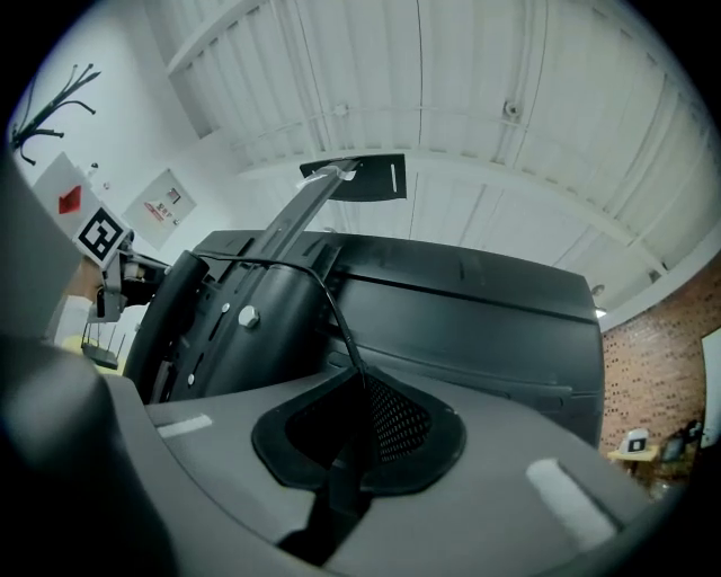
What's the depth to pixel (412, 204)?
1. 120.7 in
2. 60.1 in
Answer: 2.
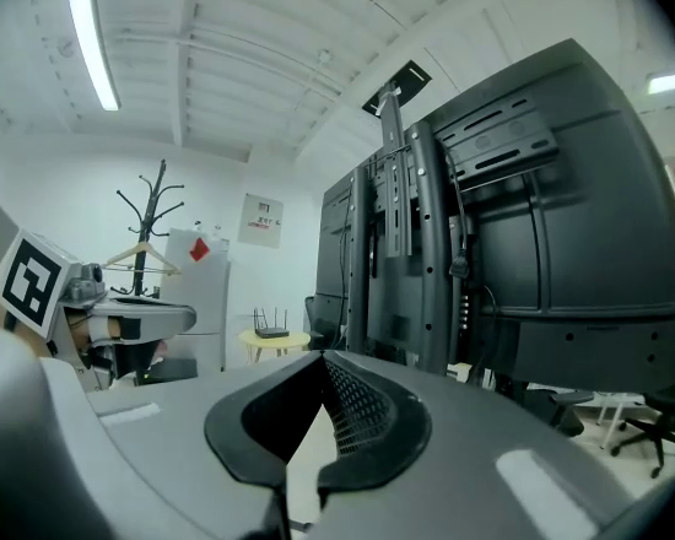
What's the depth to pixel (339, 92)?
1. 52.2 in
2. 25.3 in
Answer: 1.
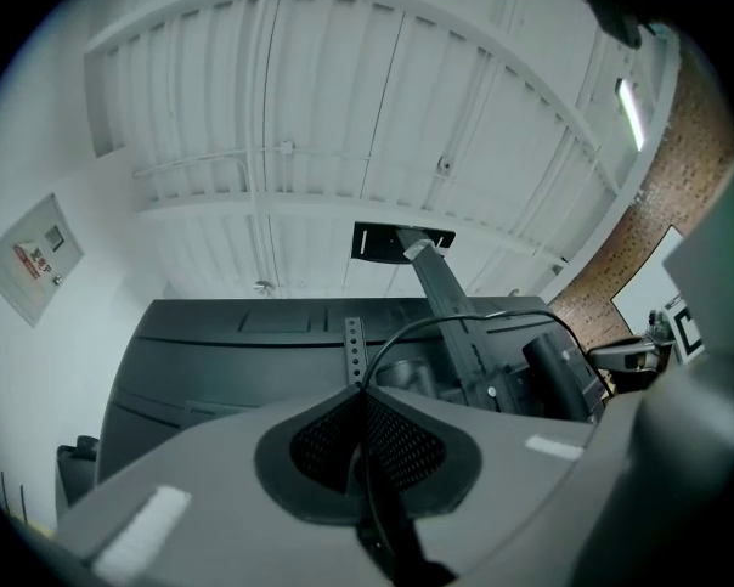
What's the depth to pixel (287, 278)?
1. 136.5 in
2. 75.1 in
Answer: 2.
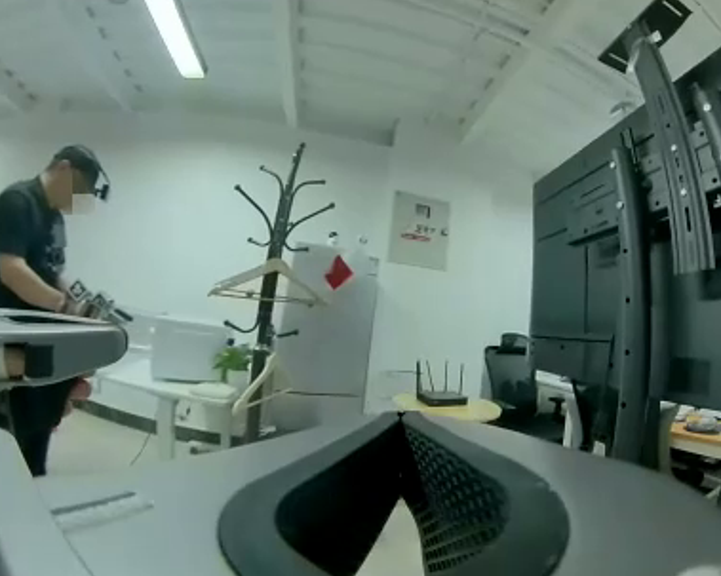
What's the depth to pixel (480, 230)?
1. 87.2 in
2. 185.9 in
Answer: 1.
